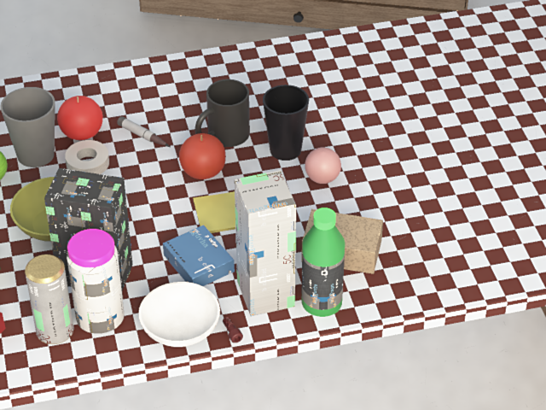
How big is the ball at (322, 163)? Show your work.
Physical size ≈ 5.6 cm
Edge pixels: (322, 147), (322, 183)
Size in pixels = 183 − 147 = 36 px
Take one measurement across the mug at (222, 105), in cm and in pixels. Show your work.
Physical size ≈ 10.1 cm
Edge pixels: (222, 79), (222, 143)
Size in pixels = 143 − 79 = 64 px
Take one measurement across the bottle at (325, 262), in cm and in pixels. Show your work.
Physical size ≈ 5.8 cm
Edge pixels: (302, 262), (344, 262)
Size in pixels = 344 − 302 = 42 px
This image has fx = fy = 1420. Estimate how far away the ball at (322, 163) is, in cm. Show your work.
Depth = focal length × physical size / size in pixels = 1420 × 5.6 / 36 = 220.9 cm
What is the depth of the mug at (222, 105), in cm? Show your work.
Depth = focal length × physical size / size in pixels = 1420 × 10.1 / 64 = 224.1 cm
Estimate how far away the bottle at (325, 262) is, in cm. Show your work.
Depth = focal length × physical size / size in pixels = 1420 × 5.8 / 42 = 196.1 cm
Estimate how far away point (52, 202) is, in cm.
194.7
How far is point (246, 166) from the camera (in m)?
2.250
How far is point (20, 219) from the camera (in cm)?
213.8
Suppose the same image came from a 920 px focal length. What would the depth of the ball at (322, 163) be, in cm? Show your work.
Depth = focal length × physical size / size in pixels = 920 × 5.6 / 36 = 143.1 cm
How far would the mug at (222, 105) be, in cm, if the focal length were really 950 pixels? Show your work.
Depth = focal length × physical size / size in pixels = 950 × 10.1 / 64 = 149.9 cm
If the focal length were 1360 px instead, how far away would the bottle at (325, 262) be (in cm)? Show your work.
Depth = focal length × physical size / size in pixels = 1360 × 5.8 / 42 = 187.8 cm
